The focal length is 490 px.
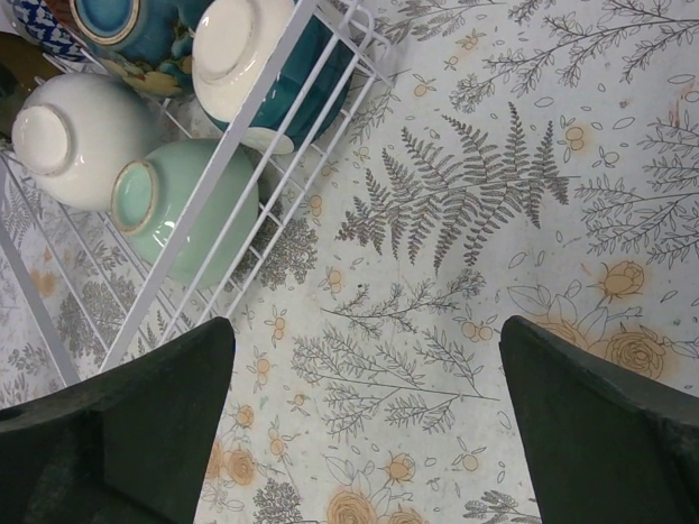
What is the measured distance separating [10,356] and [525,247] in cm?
64.9

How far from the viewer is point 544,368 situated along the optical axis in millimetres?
111

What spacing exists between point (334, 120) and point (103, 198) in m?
0.20

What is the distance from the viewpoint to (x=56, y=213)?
23.36 inches

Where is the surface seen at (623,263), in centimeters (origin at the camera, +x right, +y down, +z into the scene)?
(14.1, 0.1, 24.3)

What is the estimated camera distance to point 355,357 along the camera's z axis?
0.33 metres

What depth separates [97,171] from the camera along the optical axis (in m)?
0.39

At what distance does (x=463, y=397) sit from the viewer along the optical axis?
284 millimetres

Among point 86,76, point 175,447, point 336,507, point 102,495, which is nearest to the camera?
point 102,495

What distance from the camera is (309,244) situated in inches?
14.30

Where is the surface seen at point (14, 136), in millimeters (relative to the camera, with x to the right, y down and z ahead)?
(-260, -97, 385)

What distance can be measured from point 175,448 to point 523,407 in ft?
0.28

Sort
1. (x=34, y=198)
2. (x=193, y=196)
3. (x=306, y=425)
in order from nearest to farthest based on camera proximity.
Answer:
(x=193, y=196) < (x=306, y=425) < (x=34, y=198)

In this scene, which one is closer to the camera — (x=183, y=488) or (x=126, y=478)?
(x=126, y=478)

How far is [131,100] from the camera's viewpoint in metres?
0.41

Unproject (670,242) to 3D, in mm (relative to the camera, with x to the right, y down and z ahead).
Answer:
(159, -9, 232)

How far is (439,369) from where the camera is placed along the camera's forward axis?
0.967 feet

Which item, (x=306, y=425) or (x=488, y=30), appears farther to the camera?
(x=306, y=425)

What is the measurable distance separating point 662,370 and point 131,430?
0.784ft

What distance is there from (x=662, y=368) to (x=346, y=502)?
0.21m

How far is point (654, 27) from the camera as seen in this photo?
9.67 inches

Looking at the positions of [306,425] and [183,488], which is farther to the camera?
[306,425]

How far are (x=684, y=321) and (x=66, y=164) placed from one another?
422 mm
